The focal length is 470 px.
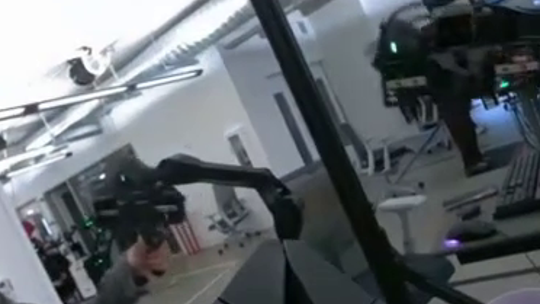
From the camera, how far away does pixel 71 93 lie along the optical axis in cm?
503.3

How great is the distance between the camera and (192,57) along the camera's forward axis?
5.51 meters

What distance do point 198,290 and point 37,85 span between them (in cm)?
281.9

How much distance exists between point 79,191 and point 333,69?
330.8cm

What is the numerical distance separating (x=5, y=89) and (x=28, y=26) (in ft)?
3.32

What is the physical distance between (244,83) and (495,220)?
4453 mm

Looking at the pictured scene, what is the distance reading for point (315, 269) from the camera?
0.285 ft

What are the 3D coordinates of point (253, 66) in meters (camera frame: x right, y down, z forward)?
(-0.203, -0.981, 5.484)

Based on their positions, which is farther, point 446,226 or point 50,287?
point 50,287

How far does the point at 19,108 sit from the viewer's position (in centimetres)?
416.4

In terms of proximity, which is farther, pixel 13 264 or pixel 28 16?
pixel 28 16

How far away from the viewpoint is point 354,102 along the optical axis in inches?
213.38

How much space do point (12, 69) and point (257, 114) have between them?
2.61m

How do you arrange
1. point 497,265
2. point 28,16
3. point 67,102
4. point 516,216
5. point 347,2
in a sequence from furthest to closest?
1. point 347,2
2. point 67,102
3. point 28,16
4. point 516,216
5. point 497,265

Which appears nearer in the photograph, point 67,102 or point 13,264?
point 13,264

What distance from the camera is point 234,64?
548.2cm

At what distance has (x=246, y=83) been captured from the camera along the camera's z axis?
5480 mm

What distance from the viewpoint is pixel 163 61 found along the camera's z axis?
544.4 centimetres

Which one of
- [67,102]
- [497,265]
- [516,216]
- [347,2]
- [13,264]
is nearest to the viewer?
[497,265]

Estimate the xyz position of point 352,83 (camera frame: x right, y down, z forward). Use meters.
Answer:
(0.914, -0.762, 5.414)

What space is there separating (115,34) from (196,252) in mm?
2673

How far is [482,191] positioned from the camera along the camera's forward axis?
1.42 m

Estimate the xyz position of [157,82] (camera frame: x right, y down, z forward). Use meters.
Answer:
(-1.330, -0.814, 5.508)
